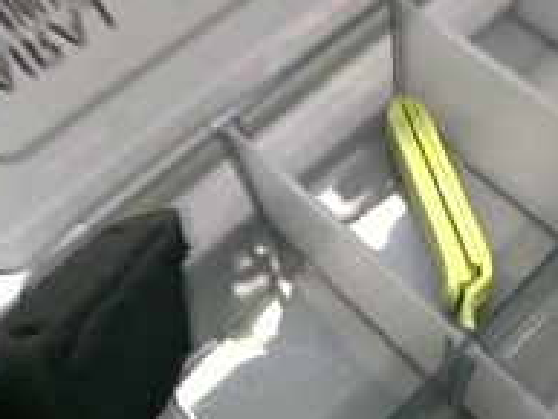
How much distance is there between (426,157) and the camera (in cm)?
14.9

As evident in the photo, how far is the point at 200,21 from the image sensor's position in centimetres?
20.4

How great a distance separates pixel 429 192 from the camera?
14.5cm

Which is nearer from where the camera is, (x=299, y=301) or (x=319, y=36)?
(x=299, y=301)

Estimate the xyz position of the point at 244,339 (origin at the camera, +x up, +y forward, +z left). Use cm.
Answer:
(-3.1, 15.1, 0.8)

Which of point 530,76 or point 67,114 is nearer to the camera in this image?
point 530,76

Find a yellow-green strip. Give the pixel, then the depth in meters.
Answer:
[438,203], 0.144 meters

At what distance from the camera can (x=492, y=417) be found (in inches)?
4.60

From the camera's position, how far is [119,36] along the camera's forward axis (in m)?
0.207

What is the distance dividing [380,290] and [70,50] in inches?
5.33

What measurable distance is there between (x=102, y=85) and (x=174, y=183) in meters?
0.084

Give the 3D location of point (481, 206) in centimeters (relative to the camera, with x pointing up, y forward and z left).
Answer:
(0.1, 15.5, -5.2)

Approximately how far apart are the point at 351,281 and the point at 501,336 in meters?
0.036

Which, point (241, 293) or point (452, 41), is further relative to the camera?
point (241, 293)

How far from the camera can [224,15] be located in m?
0.203

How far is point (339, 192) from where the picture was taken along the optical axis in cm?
16.5

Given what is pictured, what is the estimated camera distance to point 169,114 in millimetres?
189
